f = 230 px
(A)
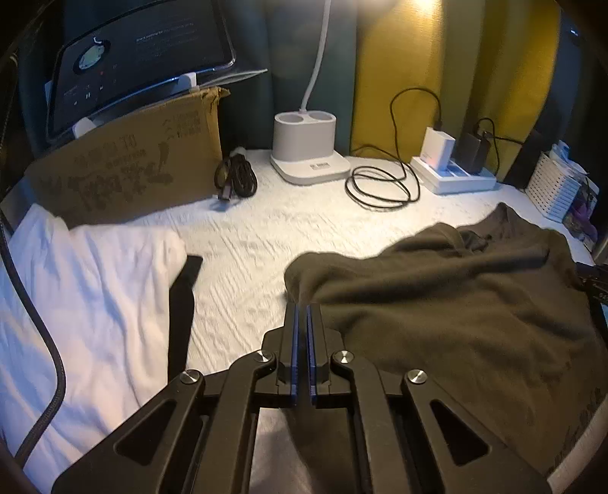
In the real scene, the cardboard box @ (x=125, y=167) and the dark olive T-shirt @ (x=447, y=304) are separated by 13.6 in, point to point.
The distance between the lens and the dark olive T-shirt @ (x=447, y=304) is 6.5 in.
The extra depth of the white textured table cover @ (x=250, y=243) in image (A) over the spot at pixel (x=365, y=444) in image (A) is 7.2 in.
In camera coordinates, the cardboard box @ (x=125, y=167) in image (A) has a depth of 7.5 in.
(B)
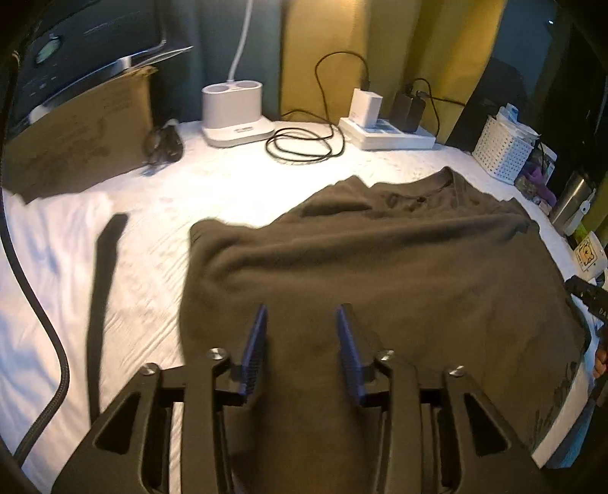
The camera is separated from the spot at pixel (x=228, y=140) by 11.0 in.
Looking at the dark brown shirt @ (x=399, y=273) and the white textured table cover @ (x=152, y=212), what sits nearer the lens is the dark brown shirt.
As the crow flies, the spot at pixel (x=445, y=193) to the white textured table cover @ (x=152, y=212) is 14.2 in.
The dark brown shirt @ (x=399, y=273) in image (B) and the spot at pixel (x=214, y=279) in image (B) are 5.4 in apart.
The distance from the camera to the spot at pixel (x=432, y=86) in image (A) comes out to 9.1 in.
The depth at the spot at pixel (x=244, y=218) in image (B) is 8.3 in.
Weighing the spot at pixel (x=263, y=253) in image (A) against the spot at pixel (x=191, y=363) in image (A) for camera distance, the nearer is the spot at pixel (x=191, y=363) in image (A).
